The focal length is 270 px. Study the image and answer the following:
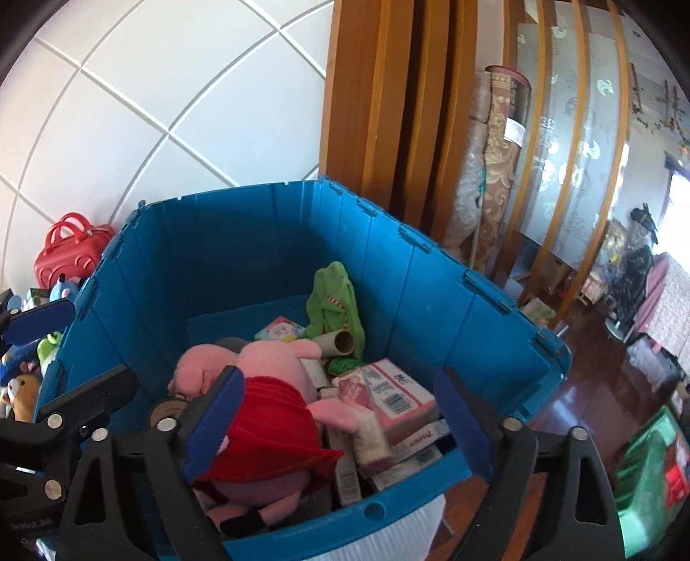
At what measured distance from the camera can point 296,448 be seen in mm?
153

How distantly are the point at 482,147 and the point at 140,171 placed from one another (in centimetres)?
119.4

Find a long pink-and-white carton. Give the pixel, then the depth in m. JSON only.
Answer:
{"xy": [368, 425], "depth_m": 0.249}

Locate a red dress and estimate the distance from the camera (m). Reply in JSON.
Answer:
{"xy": [267, 389], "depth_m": 0.203}

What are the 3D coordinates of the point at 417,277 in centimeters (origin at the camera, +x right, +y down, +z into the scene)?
(10.4, -1.9, 33.2)

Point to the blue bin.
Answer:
(258, 188)

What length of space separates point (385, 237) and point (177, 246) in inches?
16.34

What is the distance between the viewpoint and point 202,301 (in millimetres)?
568

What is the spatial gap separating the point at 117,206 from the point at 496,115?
137.3cm

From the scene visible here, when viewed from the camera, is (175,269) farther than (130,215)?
Yes

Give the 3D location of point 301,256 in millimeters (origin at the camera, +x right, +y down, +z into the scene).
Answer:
(-88, -86, 642)

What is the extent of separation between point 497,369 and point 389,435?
0.133 meters

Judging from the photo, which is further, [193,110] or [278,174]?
[278,174]

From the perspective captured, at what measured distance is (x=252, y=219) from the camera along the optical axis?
1.783 ft

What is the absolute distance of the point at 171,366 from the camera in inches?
14.78

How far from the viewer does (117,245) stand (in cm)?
26.7

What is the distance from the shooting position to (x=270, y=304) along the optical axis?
0.651 metres

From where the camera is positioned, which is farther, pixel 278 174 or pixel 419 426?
pixel 278 174

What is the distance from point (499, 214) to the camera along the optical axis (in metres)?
1.002

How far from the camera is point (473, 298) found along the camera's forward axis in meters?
0.255

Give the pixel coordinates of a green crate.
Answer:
(646, 466)
